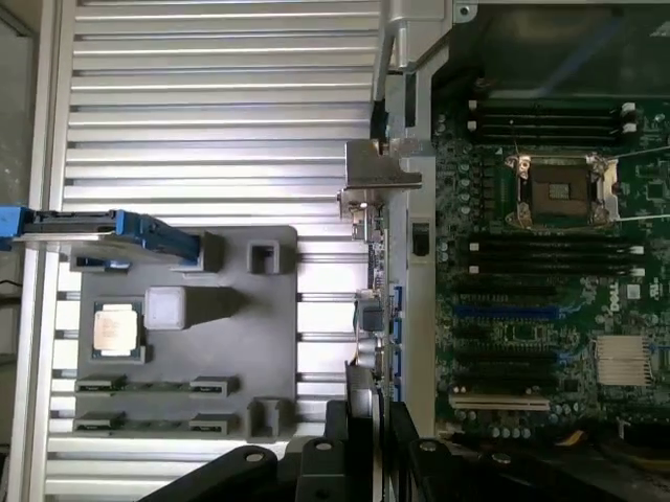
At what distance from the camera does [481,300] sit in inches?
15.18

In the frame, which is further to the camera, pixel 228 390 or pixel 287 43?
pixel 287 43

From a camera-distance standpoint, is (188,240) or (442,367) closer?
(188,240)

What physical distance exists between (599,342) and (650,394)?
69 millimetres

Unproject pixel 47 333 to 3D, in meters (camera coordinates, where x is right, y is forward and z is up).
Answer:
(-0.294, 0.418, -0.079)

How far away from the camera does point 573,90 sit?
38.6 cm

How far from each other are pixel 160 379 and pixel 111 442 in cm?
8.5

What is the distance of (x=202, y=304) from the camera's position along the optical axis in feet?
1.015

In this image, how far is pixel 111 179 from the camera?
1.416 feet

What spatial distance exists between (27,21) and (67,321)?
1309mm

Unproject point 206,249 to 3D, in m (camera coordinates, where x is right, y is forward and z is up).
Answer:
(-0.118, 0.381, 0.006)

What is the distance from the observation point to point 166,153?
43.1cm

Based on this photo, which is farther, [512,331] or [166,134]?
[166,134]

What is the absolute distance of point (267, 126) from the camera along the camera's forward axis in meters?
0.430

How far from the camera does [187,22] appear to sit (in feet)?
1.451

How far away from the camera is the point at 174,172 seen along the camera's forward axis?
1.408 ft

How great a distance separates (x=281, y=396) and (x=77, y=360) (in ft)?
0.674
